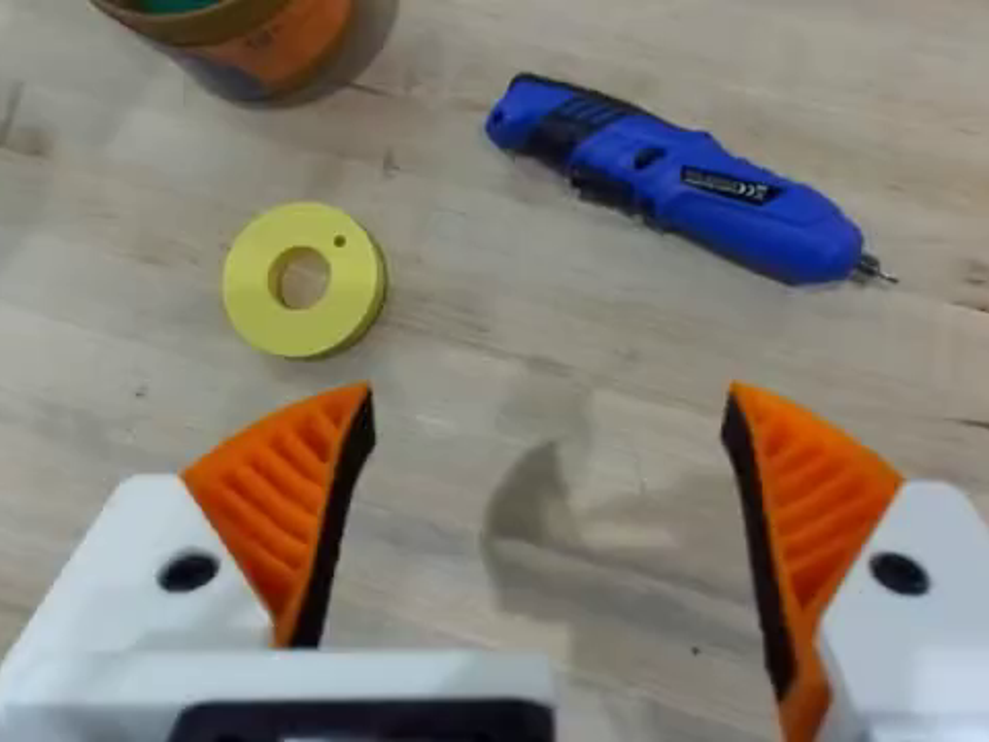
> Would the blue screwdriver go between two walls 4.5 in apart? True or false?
True.
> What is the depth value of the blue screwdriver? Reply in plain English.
Estimated at 15.7 in.
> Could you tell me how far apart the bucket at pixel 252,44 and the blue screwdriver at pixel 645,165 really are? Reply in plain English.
Just about 8.5 in.
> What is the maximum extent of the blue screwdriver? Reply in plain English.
About 9.0 in, I think.
